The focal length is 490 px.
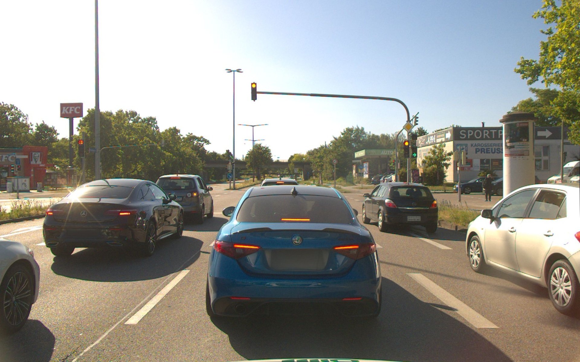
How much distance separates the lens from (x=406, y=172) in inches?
2467

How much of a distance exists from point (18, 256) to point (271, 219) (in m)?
2.48

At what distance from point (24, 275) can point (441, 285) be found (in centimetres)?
540

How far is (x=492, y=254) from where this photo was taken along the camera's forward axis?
25.8 feet

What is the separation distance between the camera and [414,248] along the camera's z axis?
36.1 feet

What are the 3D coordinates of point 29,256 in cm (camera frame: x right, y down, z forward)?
(-267, 75, 490)

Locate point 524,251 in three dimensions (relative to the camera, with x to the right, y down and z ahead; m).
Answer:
(3.21, 0.98, 6.83)

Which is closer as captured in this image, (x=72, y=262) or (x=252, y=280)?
(x=252, y=280)

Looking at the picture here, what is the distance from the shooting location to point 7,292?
459 cm

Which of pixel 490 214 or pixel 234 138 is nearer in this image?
pixel 490 214

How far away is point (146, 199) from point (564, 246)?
7253 mm

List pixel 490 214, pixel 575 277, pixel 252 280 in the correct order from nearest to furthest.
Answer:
pixel 252 280 < pixel 575 277 < pixel 490 214

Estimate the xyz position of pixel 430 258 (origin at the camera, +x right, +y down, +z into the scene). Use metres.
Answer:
(2.72, 1.54, 9.75)

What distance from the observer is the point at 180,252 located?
989 centimetres

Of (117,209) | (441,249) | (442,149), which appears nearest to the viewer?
(117,209)

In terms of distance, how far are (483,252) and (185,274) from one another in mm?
4918

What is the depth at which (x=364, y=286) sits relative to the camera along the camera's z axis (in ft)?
14.8

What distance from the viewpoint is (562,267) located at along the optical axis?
5.92 m

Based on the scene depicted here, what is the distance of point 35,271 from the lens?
5.09m

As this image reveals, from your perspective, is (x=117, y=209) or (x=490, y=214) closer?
(x=490, y=214)

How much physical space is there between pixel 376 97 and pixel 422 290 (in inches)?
741

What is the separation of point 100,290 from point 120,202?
2.23 meters

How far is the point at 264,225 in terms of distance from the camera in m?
4.81
